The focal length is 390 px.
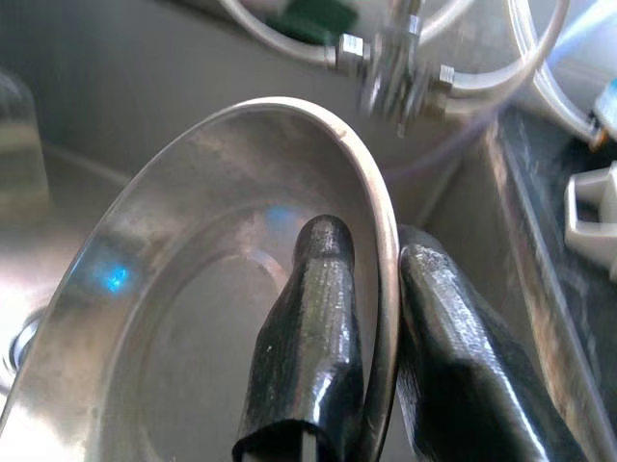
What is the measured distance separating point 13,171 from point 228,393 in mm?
386

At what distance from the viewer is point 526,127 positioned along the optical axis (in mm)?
313

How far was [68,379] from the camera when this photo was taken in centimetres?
18.2

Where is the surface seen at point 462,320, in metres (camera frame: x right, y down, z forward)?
(0.024, 0.014, 0.062)

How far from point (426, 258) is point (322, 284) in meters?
0.02

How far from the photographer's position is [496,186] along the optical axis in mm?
245

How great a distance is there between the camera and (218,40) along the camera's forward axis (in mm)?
356

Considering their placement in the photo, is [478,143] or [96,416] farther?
[478,143]

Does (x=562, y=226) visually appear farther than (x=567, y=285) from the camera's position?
Yes

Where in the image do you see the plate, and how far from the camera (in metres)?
(192, 317), 0.179 metres

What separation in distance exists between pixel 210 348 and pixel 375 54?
173mm

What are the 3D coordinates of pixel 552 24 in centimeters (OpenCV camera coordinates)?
(14.1, -12.3, 22.7)

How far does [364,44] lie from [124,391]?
0.717 ft

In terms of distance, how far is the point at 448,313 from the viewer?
6.3 centimetres

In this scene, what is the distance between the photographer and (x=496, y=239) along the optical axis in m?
0.21

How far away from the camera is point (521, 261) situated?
0.600 feet

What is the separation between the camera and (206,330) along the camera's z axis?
16.9cm

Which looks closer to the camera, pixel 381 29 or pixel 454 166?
pixel 381 29
